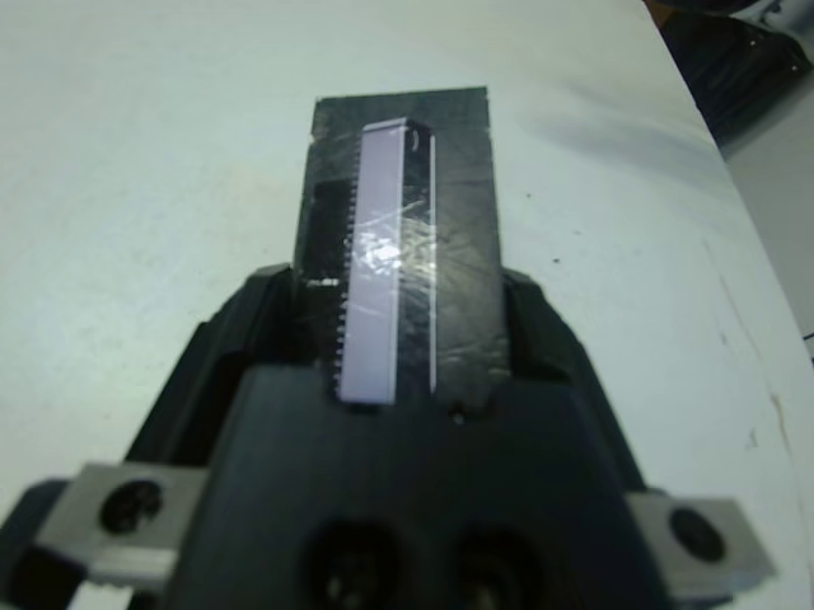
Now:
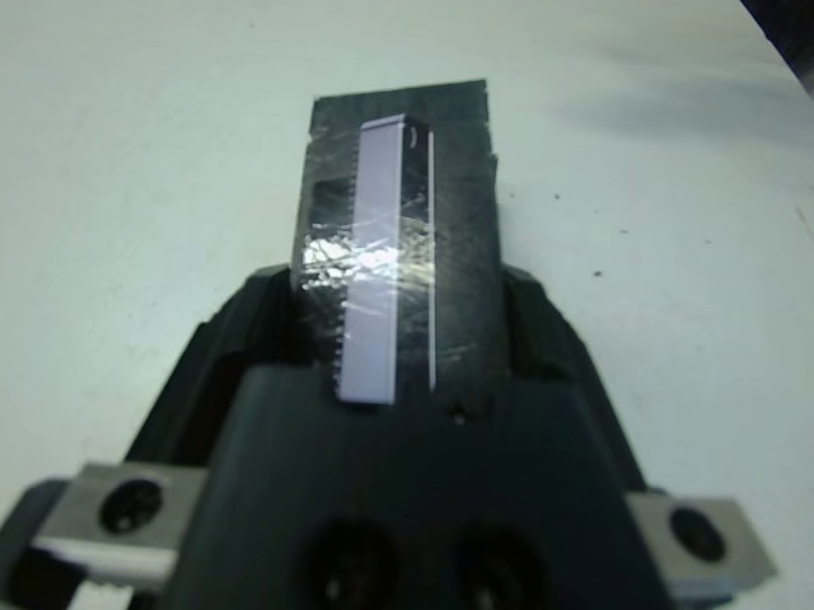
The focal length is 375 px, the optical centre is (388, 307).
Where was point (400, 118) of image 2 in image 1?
moved
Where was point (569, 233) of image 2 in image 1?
[536, 229]
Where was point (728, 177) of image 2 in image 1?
[654, 212]
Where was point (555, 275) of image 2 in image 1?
[524, 257]
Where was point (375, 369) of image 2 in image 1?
moved
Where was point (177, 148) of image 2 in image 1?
[214, 94]
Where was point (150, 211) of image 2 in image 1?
[189, 142]
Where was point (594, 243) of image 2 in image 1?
[554, 240]
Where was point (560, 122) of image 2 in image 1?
[536, 147]
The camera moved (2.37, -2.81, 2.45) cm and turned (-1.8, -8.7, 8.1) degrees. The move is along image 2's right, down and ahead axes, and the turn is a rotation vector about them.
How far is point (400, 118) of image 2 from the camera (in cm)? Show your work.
Match in image 1: it moved, so can't triangulate
Estimated depth: about 11.4 cm
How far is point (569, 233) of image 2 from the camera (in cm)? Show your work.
Match in image 1: (536, 229)
Lens distortion: small
Without the rotation = (536, 229) rotated by (1.8, 8.7, -8.1) degrees = (593, 184)
Shift in y = 184 - 233 = -49 px
Pixels from centre = 184 - 307 = -123 px
Depth = (focal length * move down - pixels from centre * move ahead) / shift = (375 * (-2.81) - (-123) * 2.45) / (-49) = (-1053.75 - (-301.35)) / (-49) = -752.4 / (-49) = 15.4 cm
